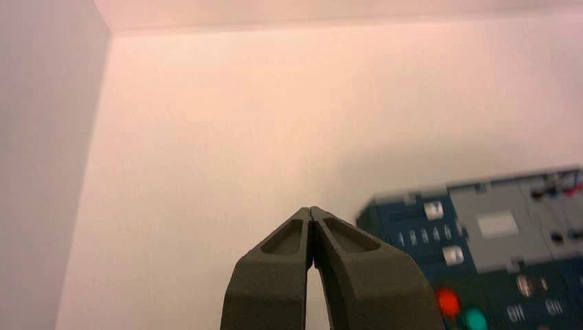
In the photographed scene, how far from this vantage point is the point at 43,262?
1.309 ft

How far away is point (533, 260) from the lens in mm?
357

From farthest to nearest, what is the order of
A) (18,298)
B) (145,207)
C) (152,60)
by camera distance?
1. (152,60)
2. (145,207)
3. (18,298)

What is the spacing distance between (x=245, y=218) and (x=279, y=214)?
0.175 feet

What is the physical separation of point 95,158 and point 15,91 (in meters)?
0.155

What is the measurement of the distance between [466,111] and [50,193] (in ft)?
2.258

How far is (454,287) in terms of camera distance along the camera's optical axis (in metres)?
0.342

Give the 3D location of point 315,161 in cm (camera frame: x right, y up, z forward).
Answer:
(4.2, 0.6, 50.1)

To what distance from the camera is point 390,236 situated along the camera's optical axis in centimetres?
36.5

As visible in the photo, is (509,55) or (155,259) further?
(509,55)

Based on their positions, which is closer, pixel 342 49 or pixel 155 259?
pixel 155 259

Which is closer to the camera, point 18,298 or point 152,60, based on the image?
point 18,298

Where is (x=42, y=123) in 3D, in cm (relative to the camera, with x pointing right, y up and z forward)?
(-34.1, 5.8, 40.5)

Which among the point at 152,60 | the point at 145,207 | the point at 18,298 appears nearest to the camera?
the point at 18,298

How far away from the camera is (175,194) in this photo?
18.68 inches

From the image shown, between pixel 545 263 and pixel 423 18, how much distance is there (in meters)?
0.507

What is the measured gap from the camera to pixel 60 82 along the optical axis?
443 mm

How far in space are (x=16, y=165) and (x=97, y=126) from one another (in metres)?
0.171

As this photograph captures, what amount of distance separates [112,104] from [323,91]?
38.9 centimetres

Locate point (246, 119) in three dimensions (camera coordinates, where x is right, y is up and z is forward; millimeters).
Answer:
(-78, 81, 531)

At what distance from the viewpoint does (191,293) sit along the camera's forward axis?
0.418 m

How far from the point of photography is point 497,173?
0.496m

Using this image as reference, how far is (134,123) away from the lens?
52.6 centimetres
